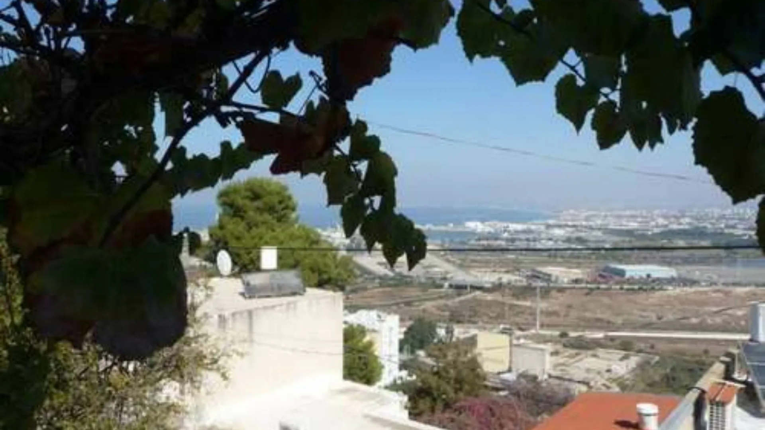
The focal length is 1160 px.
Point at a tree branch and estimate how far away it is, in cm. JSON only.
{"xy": [175, 145], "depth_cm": 99.4}
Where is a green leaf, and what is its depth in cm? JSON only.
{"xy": [122, 294], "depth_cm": 93.8}
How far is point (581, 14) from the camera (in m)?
0.926
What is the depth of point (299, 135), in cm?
101.1
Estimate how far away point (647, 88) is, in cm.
93.1
